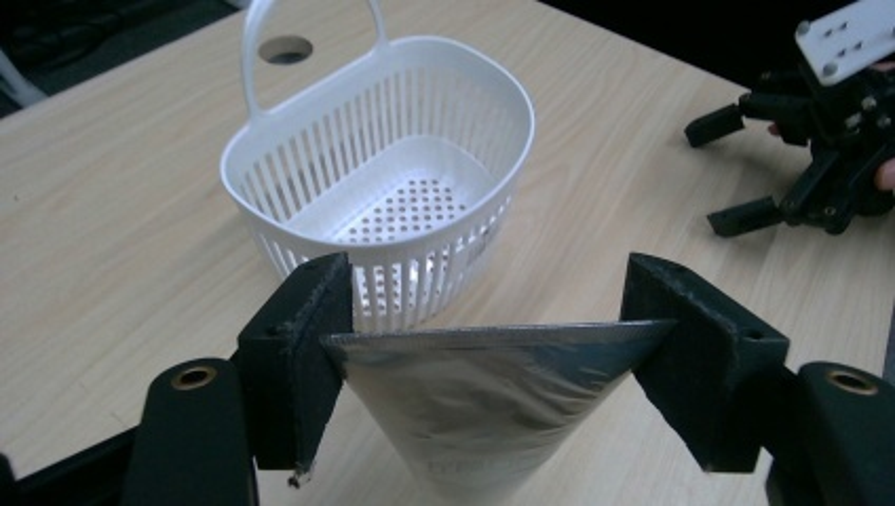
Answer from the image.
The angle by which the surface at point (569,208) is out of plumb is 90°.
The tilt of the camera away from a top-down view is 35°.
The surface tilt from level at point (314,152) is 89°.
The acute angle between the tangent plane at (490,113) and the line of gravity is 5°.
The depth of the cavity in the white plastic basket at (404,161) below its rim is 100 mm.
